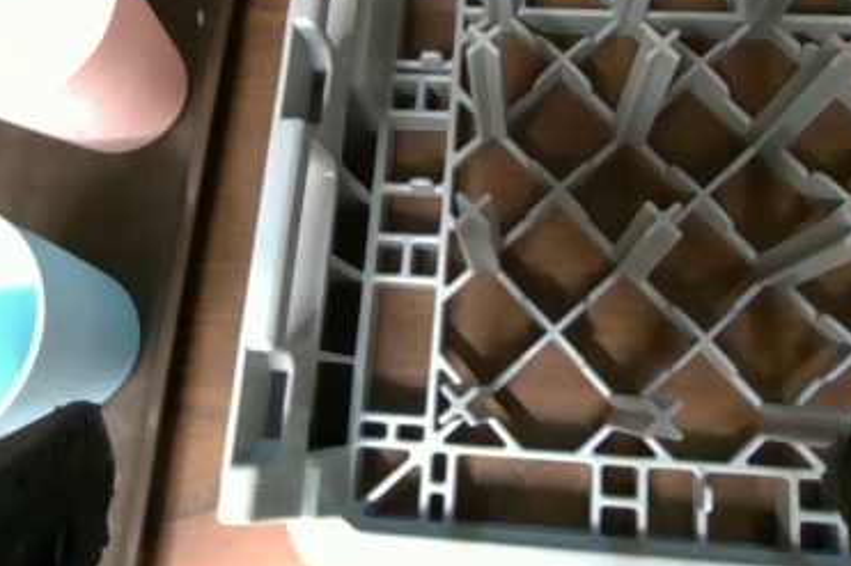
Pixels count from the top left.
> How distant is the white-pink cup from the gripper fingertips? [metres] Leave out the unit.
0.252
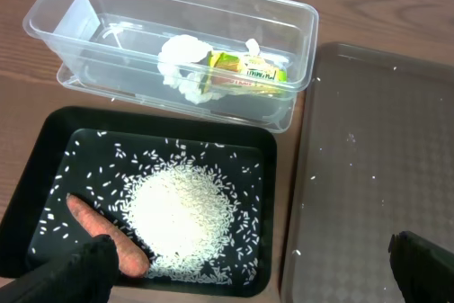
> How distant is the black tray at column 73, row 126 from the gripper fingertips? [metres] Leave out the unit.
0.359
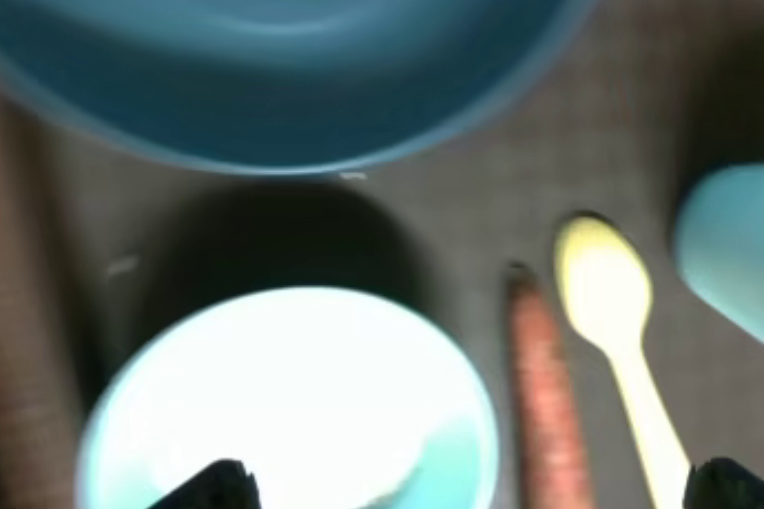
> How distant is the blue plate at column 269, row 7 from the gripper fingertips? [metres] Leave out the unit.
0.187
